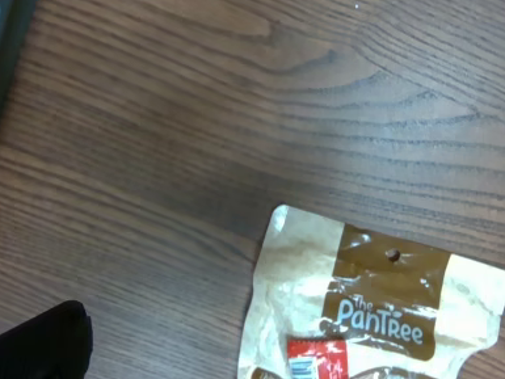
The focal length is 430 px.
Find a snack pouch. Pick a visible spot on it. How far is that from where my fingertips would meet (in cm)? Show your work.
Where the fingertips would meet: pixel (305, 326), depth ≈ 9.5 cm
Snack pouch: pixel (370, 291), depth ≈ 25.1 cm
Ahead = object depth − fingertip depth = 25.1 − 9.5 = 15.6 cm
Right of the fingertips ≈ 3.7 cm
Down from the fingertips ≈ 3.5 cm
Distance = √(ahead² + right² + down²) = √(15.6² + 3.7² + 3.5²) = 16.4 cm
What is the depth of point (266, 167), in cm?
25.2
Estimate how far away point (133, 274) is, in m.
0.26
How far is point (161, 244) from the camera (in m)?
0.26
